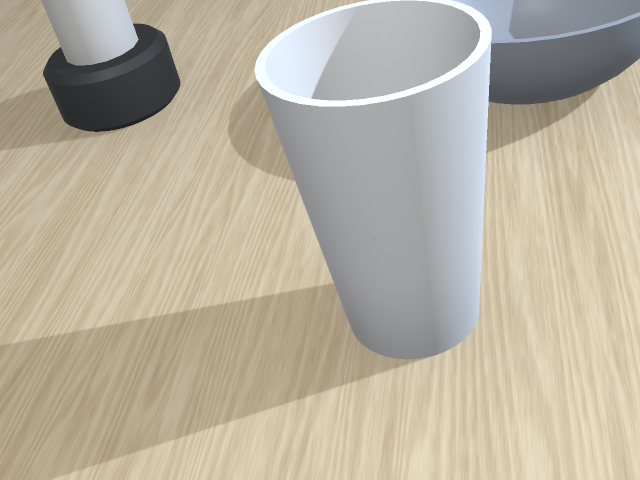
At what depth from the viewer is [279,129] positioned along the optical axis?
21.5 centimetres

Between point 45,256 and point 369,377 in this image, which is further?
point 45,256

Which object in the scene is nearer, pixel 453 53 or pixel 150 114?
pixel 453 53

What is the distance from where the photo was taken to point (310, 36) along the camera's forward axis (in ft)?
0.781

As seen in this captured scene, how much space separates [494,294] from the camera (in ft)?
0.905

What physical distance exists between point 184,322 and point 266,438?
0.068 meters

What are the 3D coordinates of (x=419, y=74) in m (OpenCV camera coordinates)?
(0.031, -0.052, 0.247)

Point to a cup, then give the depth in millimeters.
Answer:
(390, 160), 202 millimeters

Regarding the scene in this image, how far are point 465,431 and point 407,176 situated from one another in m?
0.081

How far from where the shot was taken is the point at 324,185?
0.705 feet

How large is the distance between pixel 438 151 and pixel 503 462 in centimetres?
9.1

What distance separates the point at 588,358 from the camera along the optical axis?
0.246 m

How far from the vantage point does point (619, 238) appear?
286 mm

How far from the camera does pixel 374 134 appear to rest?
196 millimetres

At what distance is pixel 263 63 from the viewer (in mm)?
220

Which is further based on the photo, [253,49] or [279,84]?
[253,49]

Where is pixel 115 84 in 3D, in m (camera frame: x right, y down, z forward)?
(-0.108, -0.082, 0.413)
